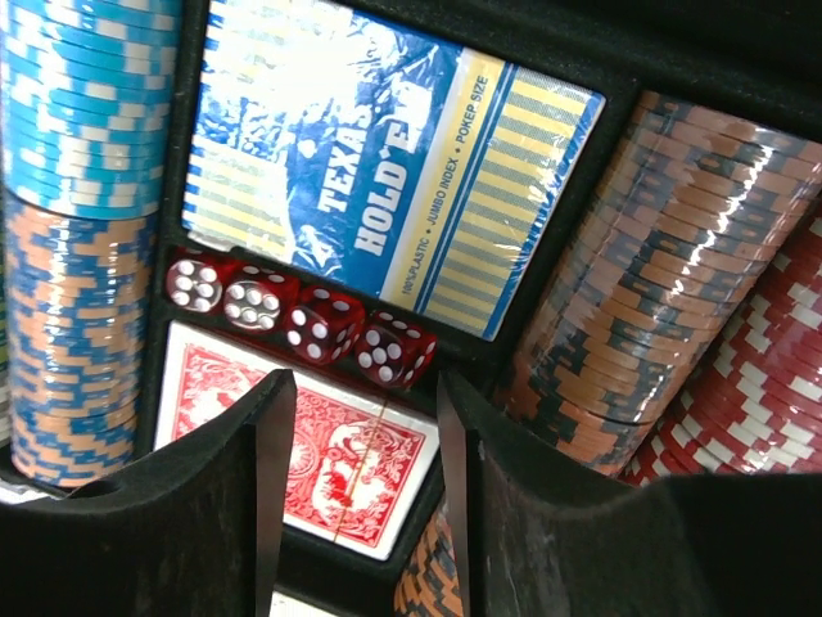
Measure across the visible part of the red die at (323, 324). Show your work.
Actual size ≈ 1.9 cm
Edges: (295, 307), (352, 342)
Size in pixels = sqrt((352 - 295)^2 + (342 - 307)^2) = 67 px
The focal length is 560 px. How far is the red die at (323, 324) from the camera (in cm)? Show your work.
Depth = focal length * actual size / size in pixels = 560 * 1.9 / 67 = 15.9 cm
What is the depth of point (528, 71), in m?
0.119
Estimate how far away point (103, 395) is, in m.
0.170
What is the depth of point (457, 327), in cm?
14.9
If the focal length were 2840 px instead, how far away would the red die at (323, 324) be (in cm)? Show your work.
Depth = focal length * actual size / size in pixels = 2840 * 1.9 / 67 = 80.5 cm
